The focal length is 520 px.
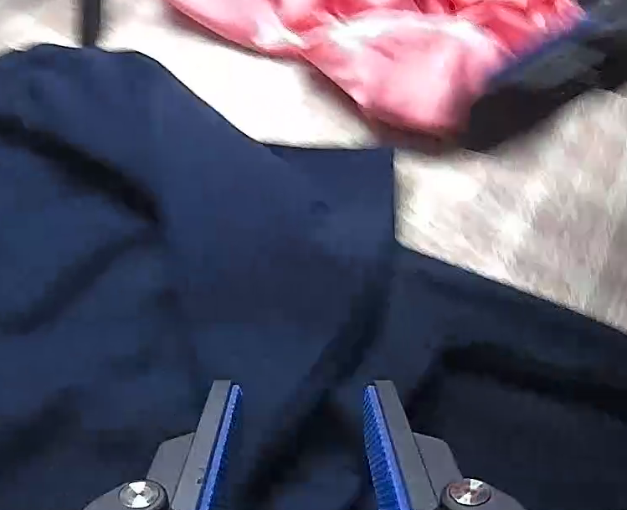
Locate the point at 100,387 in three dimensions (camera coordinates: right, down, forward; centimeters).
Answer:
(-8.2, 5.1, 18.1)

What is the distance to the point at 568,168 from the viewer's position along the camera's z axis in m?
0.243

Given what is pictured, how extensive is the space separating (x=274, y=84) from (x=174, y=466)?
0.206 metres

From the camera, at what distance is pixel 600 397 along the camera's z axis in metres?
0.183

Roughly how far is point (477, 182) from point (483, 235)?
2.8 cm

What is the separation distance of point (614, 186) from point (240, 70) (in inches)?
8.15

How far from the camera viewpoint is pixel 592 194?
238 millimetres

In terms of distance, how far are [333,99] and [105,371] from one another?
164 mm

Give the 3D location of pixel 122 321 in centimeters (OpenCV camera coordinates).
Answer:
(-7.6, 2.6, 19.5)

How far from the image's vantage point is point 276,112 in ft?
0.794

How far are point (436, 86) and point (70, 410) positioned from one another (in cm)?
21.0

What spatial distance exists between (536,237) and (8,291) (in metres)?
0.239

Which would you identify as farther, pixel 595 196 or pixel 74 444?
pixel 595 196

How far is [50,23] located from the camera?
26.1 cm

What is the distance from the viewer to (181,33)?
0.259 meters

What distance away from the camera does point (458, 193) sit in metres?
0.232

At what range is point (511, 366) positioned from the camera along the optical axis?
187mm

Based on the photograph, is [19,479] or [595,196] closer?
[19,479]

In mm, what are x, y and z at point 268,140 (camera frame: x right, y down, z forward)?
(-21, -54, 236)

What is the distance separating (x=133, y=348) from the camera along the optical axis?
7.45 inches
